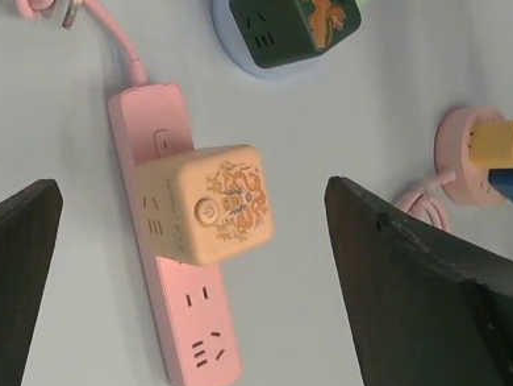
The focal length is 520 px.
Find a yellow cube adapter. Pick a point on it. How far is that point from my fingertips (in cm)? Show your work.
Where the fingertips would meet: pixel (190, 191), depth ≈ 14.9 cm
Yellow cube adapter: pixel (500, 145), depth ≈ 47.0 cm
Ahead = object depth − fingertip depth = 47.0 − 14.9 = 32.1 cm
Right of the fingertips ≈ 28.2 cm
Down from the fingertips ≈ -0.4 cm
Straight-line distance = √(ahead² + right² + down²) = √(32.1² + 28.2² + (-0.4)²) = 42.7 cm
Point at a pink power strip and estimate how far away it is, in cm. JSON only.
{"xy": [149, 119], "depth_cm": 32.0}
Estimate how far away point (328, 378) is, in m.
0.415
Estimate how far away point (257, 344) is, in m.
0.381
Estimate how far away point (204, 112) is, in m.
0.373
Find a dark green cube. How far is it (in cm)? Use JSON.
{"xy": [295, 13], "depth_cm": 30.9}
